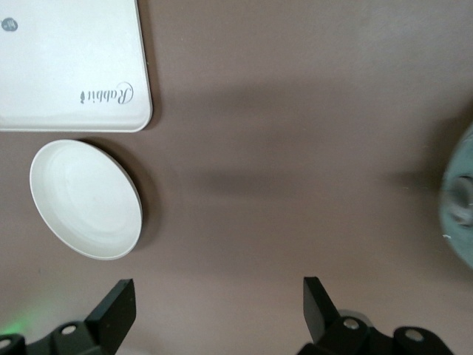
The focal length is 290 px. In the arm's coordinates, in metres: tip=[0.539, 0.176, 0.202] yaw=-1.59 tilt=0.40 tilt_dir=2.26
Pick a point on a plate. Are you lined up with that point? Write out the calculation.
Plate: pixel (86, 197)
Spot straight below the gripper: (279, 168)
Offset right in the picture ≈ -0.308 m
Offset up in the picture ≈ -0.078 m
Picture right, in the arm's axes = (cos(yaw), sin(yaw)) = (cos(-1.59), sin(-1.59)) = (-0.019, -1.000)
Picture up, in the arm's axes = (-sin(yaw), cos(yaw)) = (1.000, -0.019)
Move = offset right × picture right + offset up × picture up = -0.308 × (-0.019, -1.000) + (-0.078) × (1.000, -0.019) = (-0.072, 0.309) m
Goal = tip + move = (0.539, 0.176) + (-0.072, 0.309) = (0.467, 0.485) m
Distance to move = √((-0.072)² + 0.309²) = 0.317 m
Lined up (within 0.02 m)? 0.317 ≥ 0.02, so no
